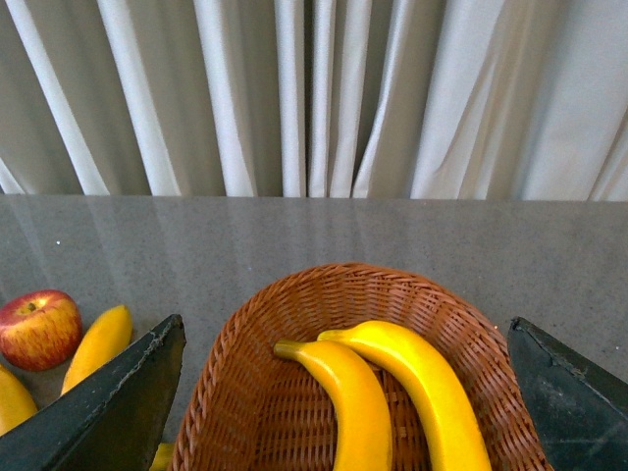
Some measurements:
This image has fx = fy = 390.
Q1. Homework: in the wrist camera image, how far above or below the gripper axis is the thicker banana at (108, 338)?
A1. It's 19.3 centimetres down.

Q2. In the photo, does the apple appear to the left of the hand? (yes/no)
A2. yes

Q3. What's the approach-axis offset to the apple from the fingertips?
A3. Approx. 19.4 centimetres.

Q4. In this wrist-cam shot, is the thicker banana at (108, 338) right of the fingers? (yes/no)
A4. no

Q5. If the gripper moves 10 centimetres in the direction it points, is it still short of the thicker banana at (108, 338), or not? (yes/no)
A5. yes

